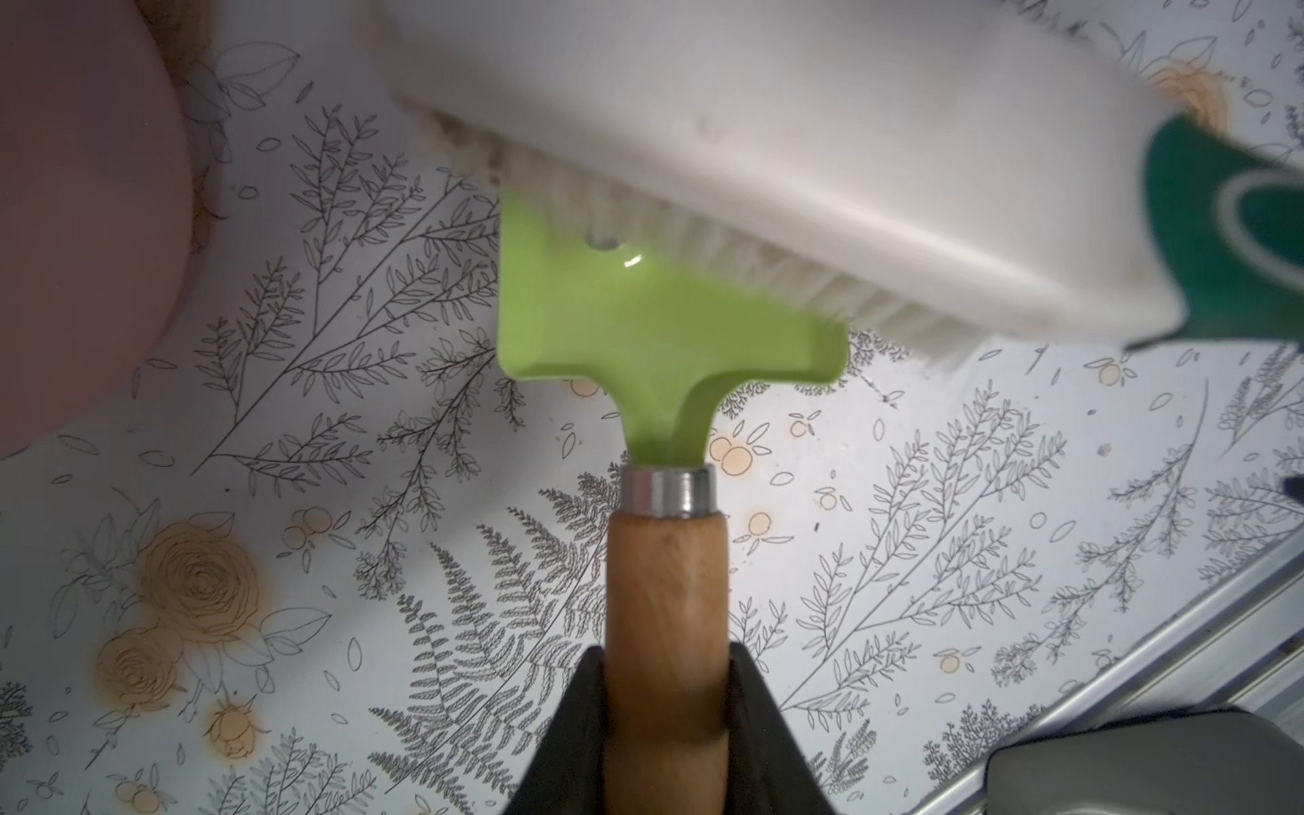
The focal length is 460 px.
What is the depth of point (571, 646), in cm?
17.3
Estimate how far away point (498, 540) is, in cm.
16.5
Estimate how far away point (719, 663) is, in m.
0.076
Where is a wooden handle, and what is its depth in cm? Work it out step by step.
Position in the image: (667, 558)
Edges: (605, 663), (728, 664)
Span in pixels = √((728 - 605)² + (664 - 663)²) = 123 px
Physical span ≈ 2.0 cm
Depth = focal length · physical span / span in pixels = 460 · 2.0 / 123 = 7.5 cm
